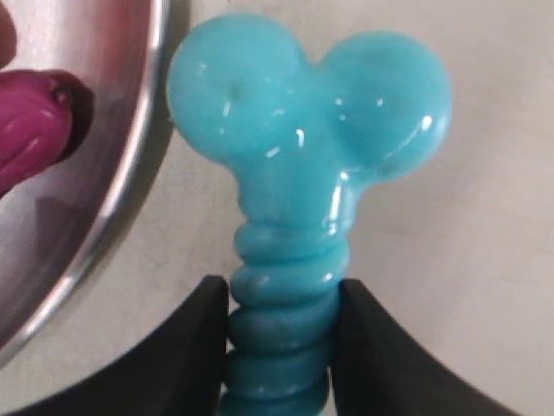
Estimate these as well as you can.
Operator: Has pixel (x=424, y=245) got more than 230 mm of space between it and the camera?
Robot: No
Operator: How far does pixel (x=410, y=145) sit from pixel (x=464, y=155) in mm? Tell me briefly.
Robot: The distance separating pixel (x=464, y=155) and pixel (x=410, y=145) is roughly 44 mm.
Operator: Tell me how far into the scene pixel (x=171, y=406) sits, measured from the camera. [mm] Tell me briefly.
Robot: Seen from the camera, pixel (x=171, y=406) lies at a depth of 65 mm.
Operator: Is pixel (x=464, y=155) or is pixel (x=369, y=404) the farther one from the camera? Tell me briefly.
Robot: Given pixel (x=464, y=155) and pixel (x=369, y=404), the farther one from the lens is pixel (x=464, y=155).
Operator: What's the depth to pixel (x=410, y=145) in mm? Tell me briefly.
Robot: The estimated depth of pixel (x=410, y=145) from the camera is 99 mm.
